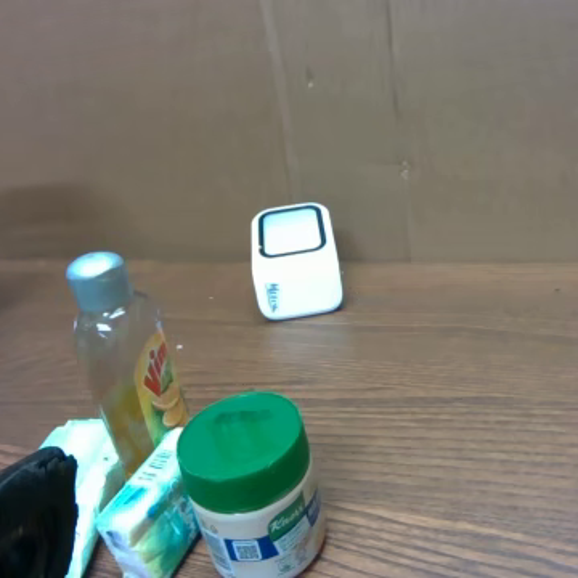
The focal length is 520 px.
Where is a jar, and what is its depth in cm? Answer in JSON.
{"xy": [243, 443], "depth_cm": 26.3}
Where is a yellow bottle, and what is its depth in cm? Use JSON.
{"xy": [126, 360], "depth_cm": 30.7}
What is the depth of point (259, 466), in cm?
24.7
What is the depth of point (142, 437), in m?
0.319
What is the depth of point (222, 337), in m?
0.538
